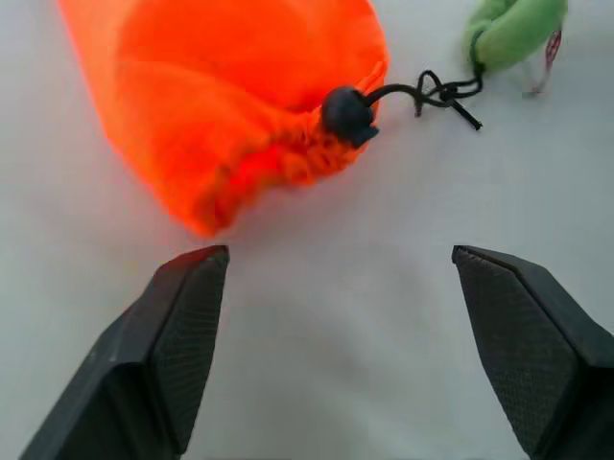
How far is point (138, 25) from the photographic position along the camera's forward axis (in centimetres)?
10.7

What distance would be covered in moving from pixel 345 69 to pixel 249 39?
0.123ft

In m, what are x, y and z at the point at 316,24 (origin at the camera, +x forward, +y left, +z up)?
(0.136, -0.004, 0.075)

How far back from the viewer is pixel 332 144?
0.114m

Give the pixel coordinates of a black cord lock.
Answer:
[345, 111]

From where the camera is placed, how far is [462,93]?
0.616 feet

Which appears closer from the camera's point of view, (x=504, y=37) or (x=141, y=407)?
(x=141, y=407)

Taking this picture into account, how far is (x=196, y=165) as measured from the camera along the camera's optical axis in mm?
101

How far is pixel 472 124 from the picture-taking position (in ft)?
0.580

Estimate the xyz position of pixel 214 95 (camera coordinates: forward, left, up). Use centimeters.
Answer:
(10.5, 2.5, 3.8)

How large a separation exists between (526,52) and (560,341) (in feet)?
0.594

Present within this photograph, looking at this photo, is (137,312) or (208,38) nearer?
(137,312)

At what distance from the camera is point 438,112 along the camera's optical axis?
177 millimetres

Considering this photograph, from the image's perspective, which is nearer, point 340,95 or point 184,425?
point 184,425

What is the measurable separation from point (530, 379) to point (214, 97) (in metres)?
0.100

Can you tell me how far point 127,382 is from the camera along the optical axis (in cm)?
5.7

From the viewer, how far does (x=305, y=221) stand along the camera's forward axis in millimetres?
128

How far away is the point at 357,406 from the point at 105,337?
6.0cm
